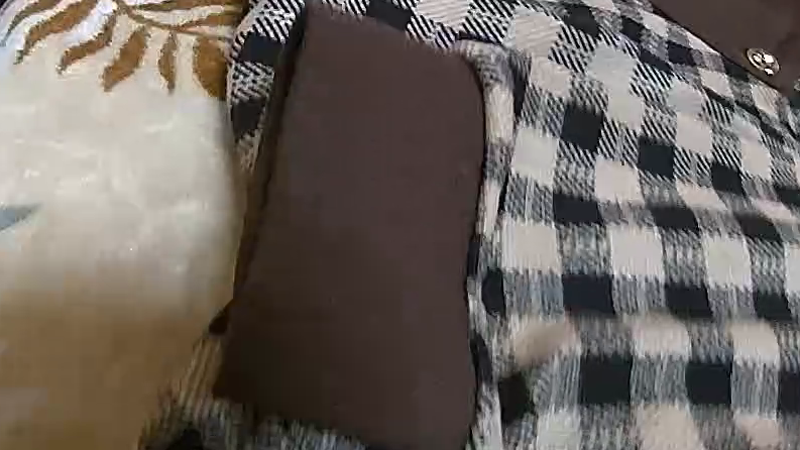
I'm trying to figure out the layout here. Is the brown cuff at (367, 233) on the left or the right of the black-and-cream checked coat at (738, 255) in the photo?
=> left
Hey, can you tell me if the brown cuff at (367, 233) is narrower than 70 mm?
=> Yes
